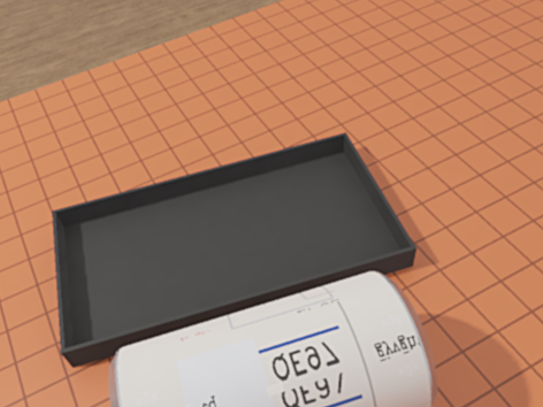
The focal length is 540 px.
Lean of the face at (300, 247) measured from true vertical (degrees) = 90 deg
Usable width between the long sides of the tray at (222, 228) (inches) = 4 inches
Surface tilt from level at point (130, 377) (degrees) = 8 deg
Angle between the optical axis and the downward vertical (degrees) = 43 deg
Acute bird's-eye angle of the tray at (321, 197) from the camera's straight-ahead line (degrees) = 78 deg
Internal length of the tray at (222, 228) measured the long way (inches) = 7 inches
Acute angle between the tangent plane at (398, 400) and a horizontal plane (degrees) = 64 deg
